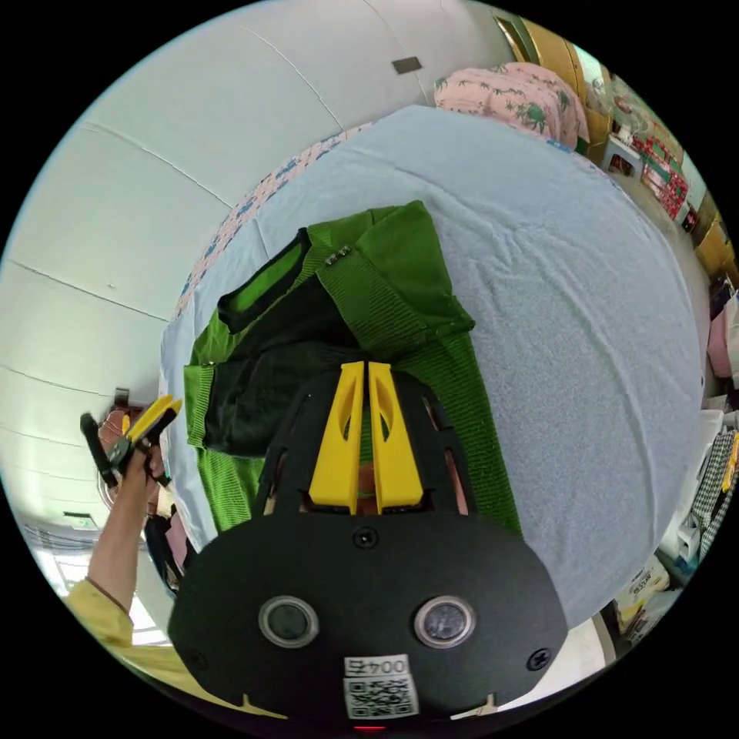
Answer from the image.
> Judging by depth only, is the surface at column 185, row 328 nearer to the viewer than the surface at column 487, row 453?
nope
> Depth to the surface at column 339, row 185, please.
353 mm
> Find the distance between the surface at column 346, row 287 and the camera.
265 mm
